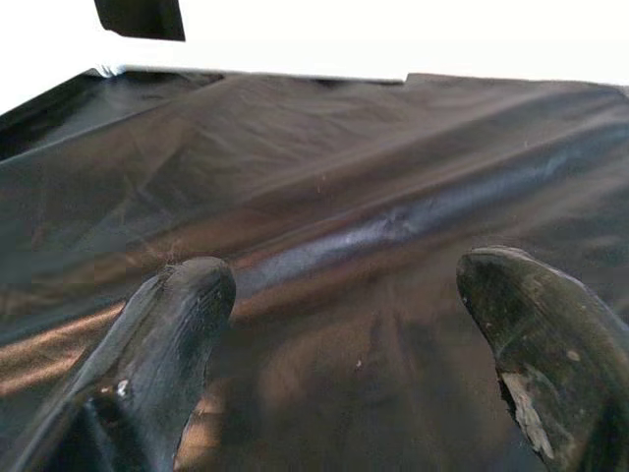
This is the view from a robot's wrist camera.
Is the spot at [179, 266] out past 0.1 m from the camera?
no
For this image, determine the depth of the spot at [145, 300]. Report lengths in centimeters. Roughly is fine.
7 cm
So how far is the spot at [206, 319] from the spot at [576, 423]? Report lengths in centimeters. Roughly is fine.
7 cm
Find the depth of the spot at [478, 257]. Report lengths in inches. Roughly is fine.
4 in
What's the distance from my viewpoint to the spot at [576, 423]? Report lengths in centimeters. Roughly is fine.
6 cm
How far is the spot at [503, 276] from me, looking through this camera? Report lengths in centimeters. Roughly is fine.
8 cm
